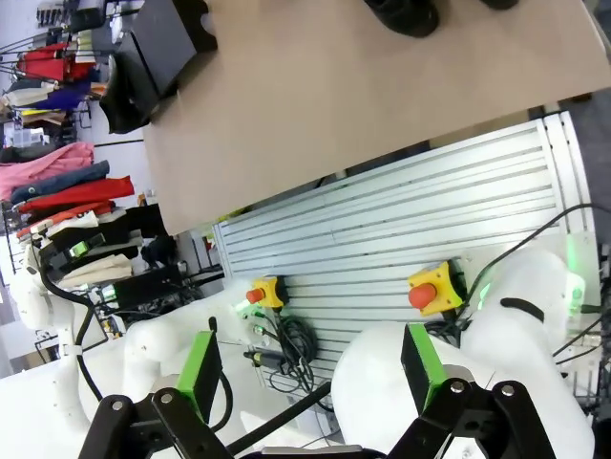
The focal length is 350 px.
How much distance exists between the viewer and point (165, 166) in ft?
3.283

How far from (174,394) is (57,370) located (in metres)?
0.900

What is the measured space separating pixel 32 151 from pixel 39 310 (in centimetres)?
168.2

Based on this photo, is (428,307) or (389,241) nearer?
(428,307)

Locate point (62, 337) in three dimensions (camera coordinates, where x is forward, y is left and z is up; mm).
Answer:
(759, 668, -276)

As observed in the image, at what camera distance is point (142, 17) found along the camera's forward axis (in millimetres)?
710

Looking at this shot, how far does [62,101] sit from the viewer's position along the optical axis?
3667mm

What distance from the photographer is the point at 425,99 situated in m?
0.423

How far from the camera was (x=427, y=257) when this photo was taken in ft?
2.066

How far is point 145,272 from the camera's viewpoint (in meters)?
3.025

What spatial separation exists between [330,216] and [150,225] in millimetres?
1677

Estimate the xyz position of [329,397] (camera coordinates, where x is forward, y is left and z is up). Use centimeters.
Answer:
(92.1, -6.9, -46.1)

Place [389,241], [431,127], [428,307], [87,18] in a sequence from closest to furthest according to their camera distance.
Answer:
[431,127]
[428,307]
[389,241]
[87,18]

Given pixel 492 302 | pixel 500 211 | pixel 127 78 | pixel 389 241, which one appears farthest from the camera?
pixel 127 78

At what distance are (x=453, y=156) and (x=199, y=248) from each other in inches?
105.63

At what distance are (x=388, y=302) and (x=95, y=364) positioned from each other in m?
0.978

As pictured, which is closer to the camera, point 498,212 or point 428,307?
point 498,212

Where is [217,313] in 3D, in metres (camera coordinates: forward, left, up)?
(0.941, 0.250, -0.216)

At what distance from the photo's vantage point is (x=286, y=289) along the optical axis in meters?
0.947

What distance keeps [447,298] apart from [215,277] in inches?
101.31

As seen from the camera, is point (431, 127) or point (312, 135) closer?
point (431, 127)

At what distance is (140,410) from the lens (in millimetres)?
103

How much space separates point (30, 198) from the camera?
1.527m
